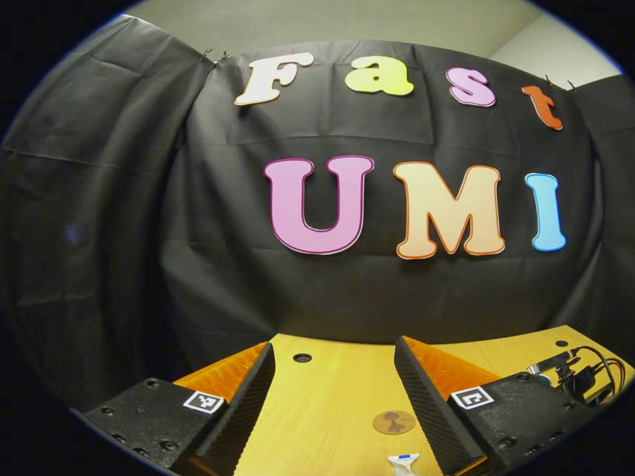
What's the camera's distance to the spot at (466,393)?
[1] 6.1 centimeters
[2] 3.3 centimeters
1
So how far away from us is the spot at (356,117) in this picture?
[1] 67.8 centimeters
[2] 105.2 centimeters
1
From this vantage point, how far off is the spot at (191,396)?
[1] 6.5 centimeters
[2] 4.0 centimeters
1
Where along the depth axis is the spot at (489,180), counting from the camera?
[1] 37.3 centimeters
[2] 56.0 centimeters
2
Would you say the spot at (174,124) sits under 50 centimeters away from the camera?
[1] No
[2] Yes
1
